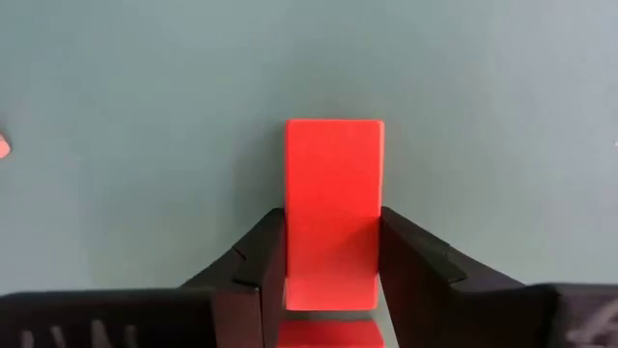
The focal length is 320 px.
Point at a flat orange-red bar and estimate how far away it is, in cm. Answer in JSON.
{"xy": [333, 207], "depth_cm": 9.6}
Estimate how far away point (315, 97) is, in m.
0.108
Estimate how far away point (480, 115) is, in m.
0.111
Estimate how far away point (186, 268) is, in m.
0.113
